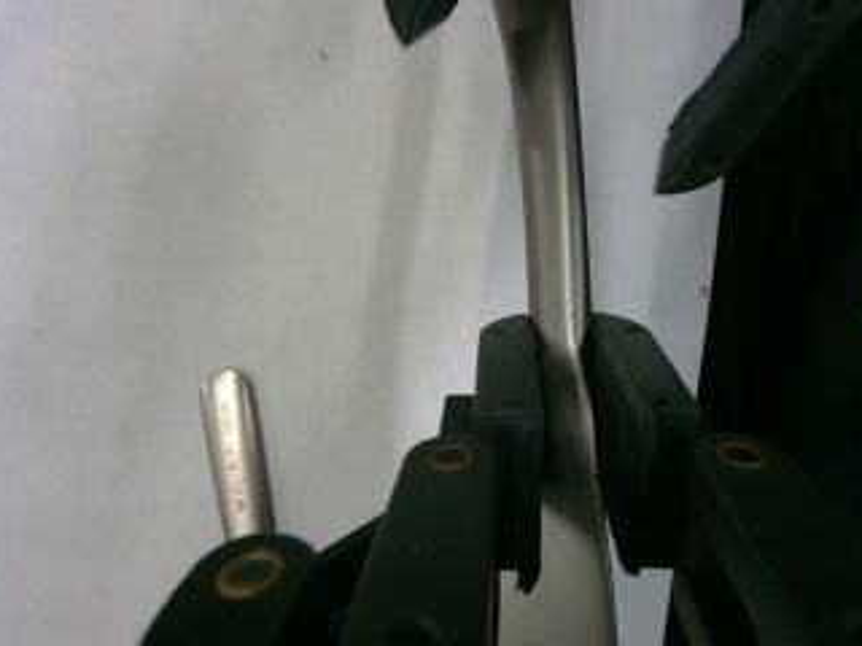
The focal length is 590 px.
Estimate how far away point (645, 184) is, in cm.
18.3
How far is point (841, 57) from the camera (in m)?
0.24
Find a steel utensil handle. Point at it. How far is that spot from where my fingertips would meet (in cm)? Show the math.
Where the fingertips would meet: pixel (561, 362), depth ~ 11.4 cm
Steel utensil handle: pixel (227, 405), depth ~ 16.2 cm
Ahead = object depth - fingertip depth = 16.2 - 11.4 = 4.8 cm
Right of the fingertips ~ -8.9 cm
Down from the fingertips ~ 1.5 cm
Total distance = sqrt(ahead**2 + right**2 + down**2) = sqrt(4.8**2 + (-8.9)**2 + 1.5**2) = 10.2 cm
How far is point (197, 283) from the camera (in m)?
0.17
